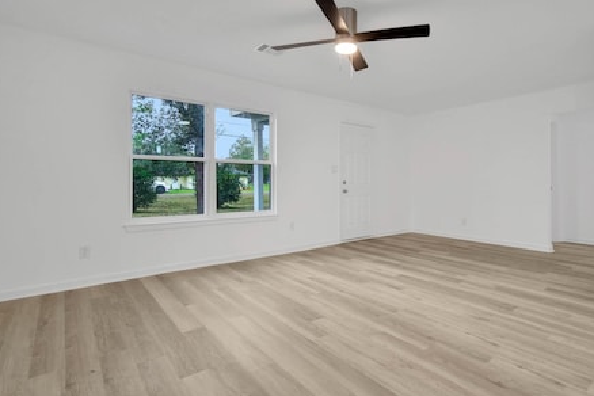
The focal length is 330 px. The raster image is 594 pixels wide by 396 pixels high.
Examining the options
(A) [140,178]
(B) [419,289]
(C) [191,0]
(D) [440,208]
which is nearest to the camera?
(C) [191,0]

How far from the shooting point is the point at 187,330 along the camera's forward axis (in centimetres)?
258

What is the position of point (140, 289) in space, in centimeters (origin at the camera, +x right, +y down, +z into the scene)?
(-151, 89, 356)

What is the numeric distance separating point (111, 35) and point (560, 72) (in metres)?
5.21

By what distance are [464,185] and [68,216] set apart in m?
5.82

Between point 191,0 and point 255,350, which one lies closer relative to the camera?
point 255,350

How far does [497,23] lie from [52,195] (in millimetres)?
4474

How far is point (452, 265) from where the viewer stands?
406 cm

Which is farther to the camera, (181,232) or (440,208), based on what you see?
(440,208)

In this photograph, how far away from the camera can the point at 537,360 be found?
1.87 m

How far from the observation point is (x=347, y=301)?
2973mm

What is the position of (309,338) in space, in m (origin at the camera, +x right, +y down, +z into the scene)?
(0.11, 0.96, 2.34)

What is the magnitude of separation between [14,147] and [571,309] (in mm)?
5125

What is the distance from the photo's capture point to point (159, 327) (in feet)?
8.69

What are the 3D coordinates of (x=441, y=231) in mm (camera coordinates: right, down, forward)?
(2882, 648, 6257)

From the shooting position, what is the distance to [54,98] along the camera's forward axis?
139 inches

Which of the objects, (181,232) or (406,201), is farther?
(406,201)

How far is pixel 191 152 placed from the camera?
14.2 ft

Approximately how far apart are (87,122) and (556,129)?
22.6ft

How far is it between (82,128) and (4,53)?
0.83 metres

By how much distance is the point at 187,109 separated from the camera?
431 cm

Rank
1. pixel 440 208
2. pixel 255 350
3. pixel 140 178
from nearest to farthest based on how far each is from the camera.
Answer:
pixel 255 350 < pixel 140 178 < pixel 440 208

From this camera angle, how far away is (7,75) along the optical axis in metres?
3.34
